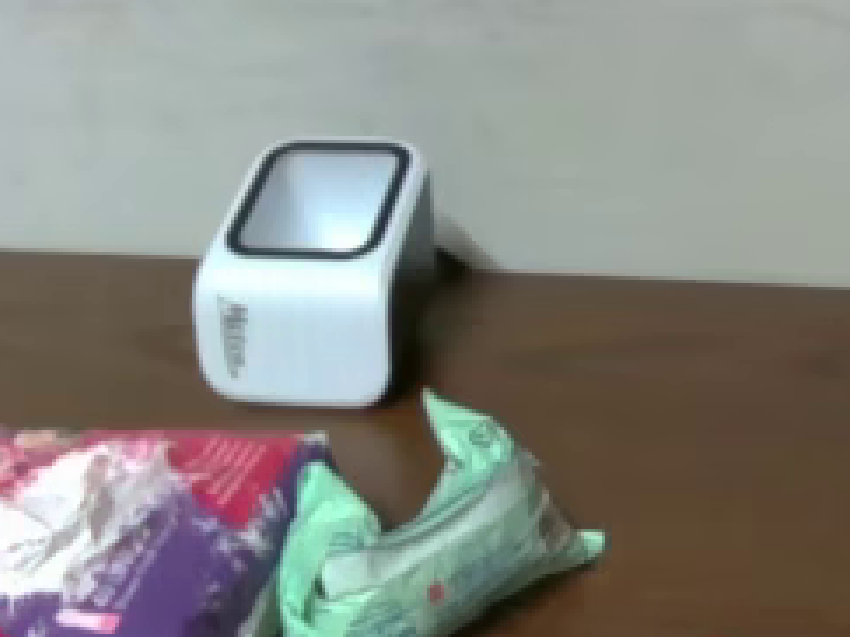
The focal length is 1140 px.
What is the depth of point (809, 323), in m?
0.559
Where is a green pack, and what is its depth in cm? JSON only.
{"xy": [379, 589], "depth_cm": 32.7}
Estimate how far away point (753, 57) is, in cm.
53.9
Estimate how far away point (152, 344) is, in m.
0.562
